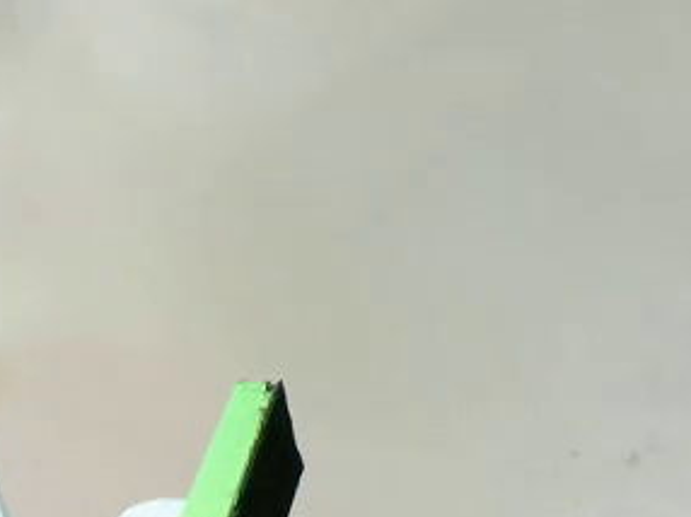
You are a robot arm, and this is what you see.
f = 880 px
Depth-wise, which is further back, the point at <641, 361> or the point at <407, 25>?
The point at <407, 25> is deeper.
How far is the point at <453, 141> from where the picture was taken?
Roughly 472 mm.
In three-dimensional space, how far apart are the point at <641, 361> and the point at <279, 44>?
Close to 324 mm.
